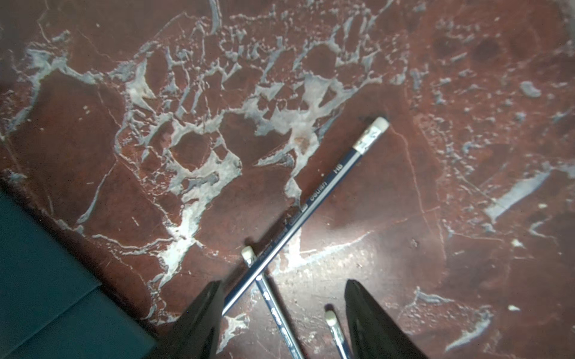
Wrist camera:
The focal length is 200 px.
Query: how far r the fingers from the slanted pencil at <314, 198>
A: 3.0 centimeters
B: 1.3 centimeters
C: 2.0 centimeters
D: 4.7 centimeters
Result: D
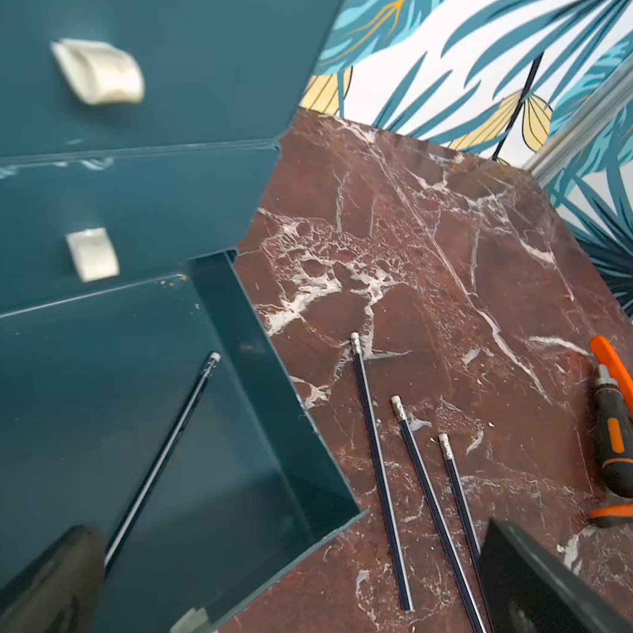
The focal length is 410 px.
Query: how far r the fingers from the open bottom drawer at <264, 401>
A: 26.4 centimeters
B: 11.1 centimeters
C: 7.2 centimeters
D: 17.1 centimeters
Result: D
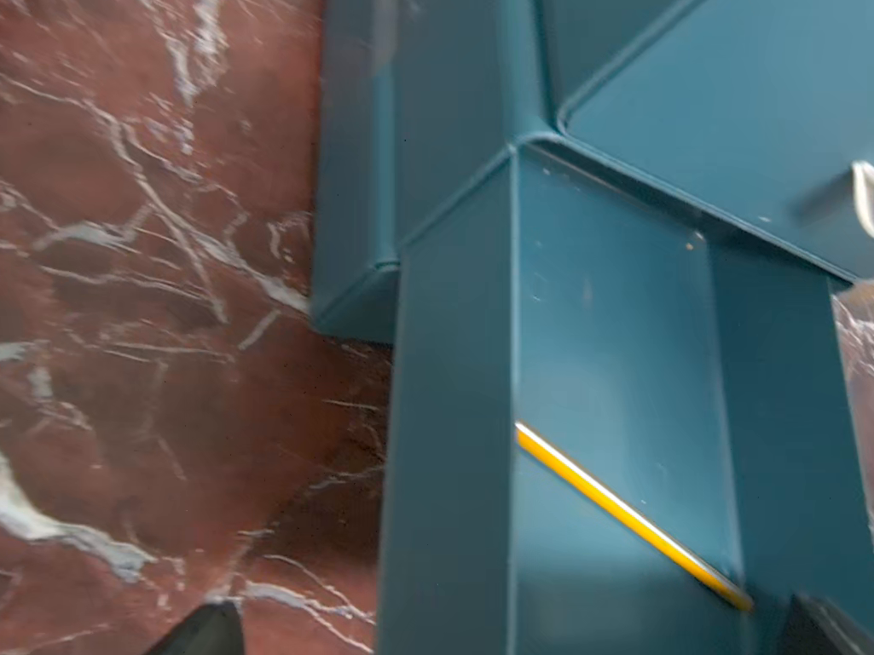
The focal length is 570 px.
Query: how far r the fingers from the stored pencil at <629, 514>
A: 22.9 centimeters
B: 38.8 centimeters
C: 8.0 centimeters
D: 13.5 centimeters
Result: D
